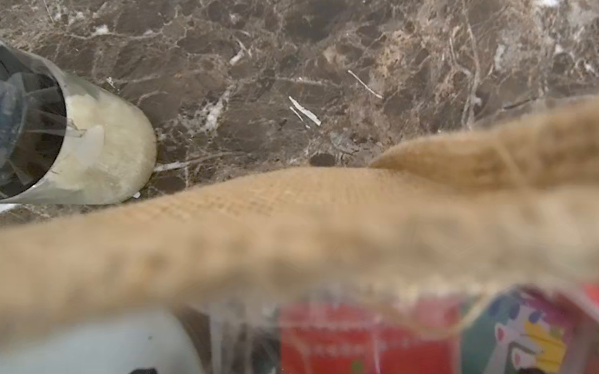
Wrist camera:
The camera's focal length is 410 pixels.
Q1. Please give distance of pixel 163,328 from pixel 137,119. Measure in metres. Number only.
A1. 0.178

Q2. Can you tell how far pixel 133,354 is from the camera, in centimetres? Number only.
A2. 10.6

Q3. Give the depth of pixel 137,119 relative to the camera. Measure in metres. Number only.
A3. 0.258

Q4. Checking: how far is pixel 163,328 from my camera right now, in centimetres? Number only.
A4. 10.7

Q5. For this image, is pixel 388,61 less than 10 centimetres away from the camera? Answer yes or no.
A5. no

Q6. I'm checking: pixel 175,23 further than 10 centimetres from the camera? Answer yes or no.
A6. yes

